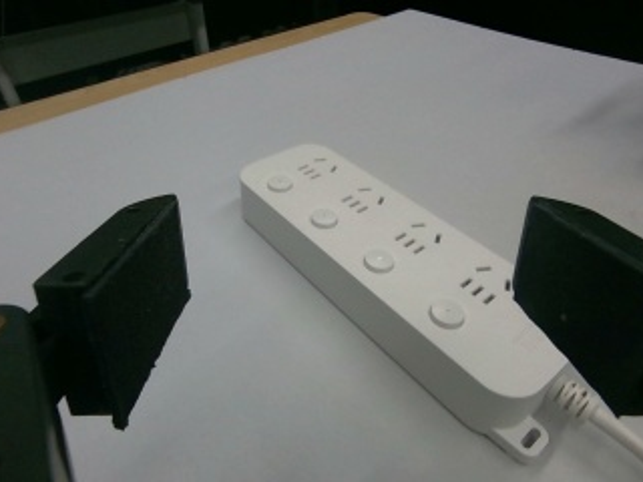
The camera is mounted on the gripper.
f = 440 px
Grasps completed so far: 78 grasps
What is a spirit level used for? A spirit level is used to check whether a surface is perfectly horizontal or vertical.
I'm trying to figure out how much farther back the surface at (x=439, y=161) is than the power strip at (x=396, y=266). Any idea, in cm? It's 13.3cm deeper.
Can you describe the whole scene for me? A white power strip sits diagonally on a pale tabletop, with its cord leading off at the lower right. Dark gripper fingers reach in from the left and right sides. Behind the table, which has a wood-coloured edge, the background is mostly dark.
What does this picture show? A white power strip with four outlets and four round buttons lies on a pale surface between two dark gripper fingers.
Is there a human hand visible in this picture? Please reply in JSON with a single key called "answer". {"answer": "no"}
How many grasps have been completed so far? So far, 78 grasps have been completed.
